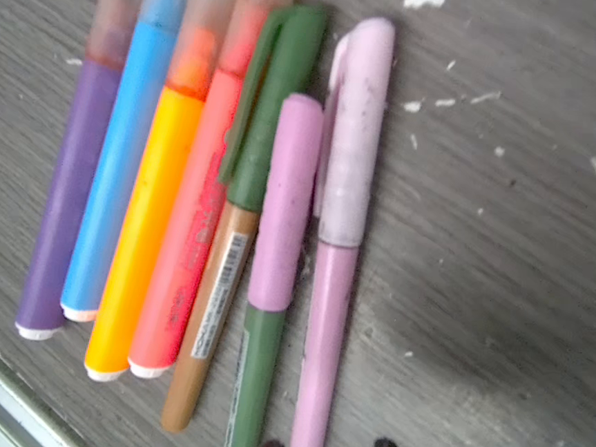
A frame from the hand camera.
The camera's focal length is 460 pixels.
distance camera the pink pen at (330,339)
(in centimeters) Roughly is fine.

roughly 14 centimeters

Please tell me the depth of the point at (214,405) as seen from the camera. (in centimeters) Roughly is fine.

roughly 17 centimeters

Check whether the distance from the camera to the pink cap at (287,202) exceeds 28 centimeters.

no

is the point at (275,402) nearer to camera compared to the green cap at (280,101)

no

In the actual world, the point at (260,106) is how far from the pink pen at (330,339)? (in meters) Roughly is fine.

roughly 0.07 meters

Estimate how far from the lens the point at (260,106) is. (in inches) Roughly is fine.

roughly 5 inches

